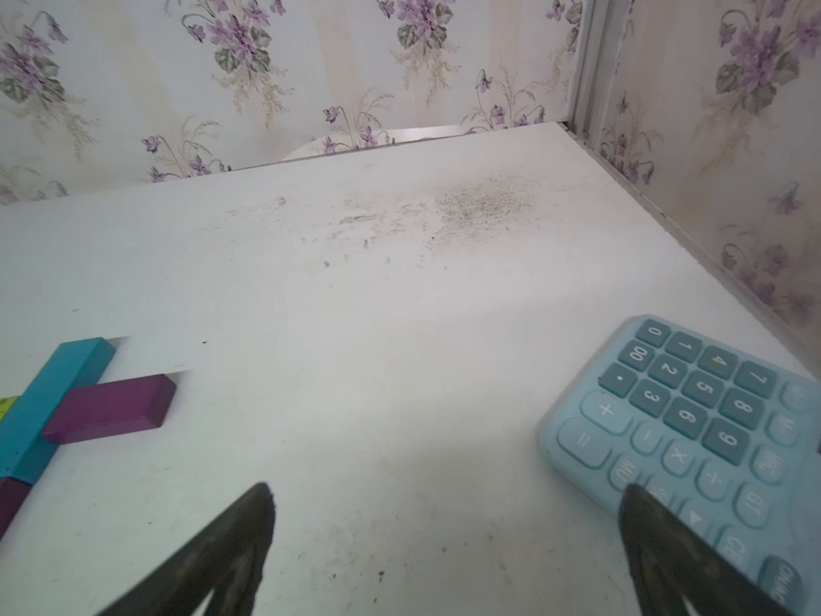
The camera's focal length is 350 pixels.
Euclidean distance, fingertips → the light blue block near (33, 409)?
Distance from the claw tips to the light blue block near (33, 409) is estimated at 27.4 cm.

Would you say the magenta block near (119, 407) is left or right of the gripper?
The side of the gripper that the magenta block near (119, 407) is on is the left.

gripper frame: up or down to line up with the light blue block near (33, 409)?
In the tool frame, the vertical direction toward the light blue block near (33, 409) is down.

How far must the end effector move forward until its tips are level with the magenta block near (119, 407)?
To be level with the magenta block near (119, 407), the gripper must still advance 9.5 cm.

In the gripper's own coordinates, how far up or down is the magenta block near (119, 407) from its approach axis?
For the arm to point straight at the magenta block near (119, 407), its up/down shift in the gripper's frame is 5.5 cm down.

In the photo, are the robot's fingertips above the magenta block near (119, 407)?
No.

